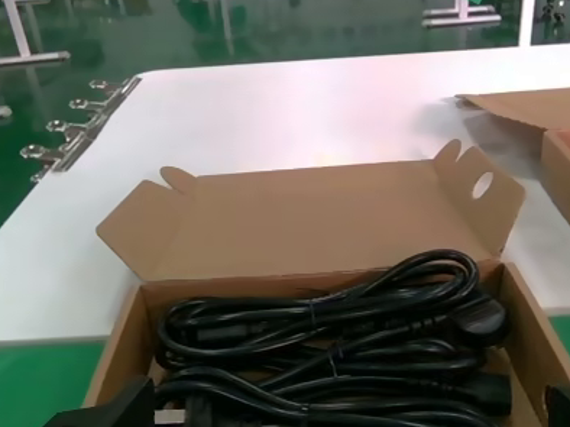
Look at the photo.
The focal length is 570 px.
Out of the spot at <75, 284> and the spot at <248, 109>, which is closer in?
spot at <75, 284>
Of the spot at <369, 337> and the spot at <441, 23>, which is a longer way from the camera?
spot at <441, 23>
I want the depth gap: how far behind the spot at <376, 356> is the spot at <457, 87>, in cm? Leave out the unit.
37.6
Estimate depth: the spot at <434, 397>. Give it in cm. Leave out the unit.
30.2
